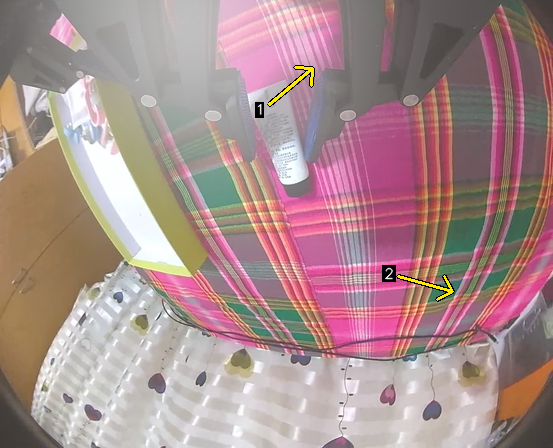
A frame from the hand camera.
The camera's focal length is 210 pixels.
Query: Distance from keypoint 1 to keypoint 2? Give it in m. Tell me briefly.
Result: About 0.246 m apart.
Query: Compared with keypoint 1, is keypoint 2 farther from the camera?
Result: Yes.
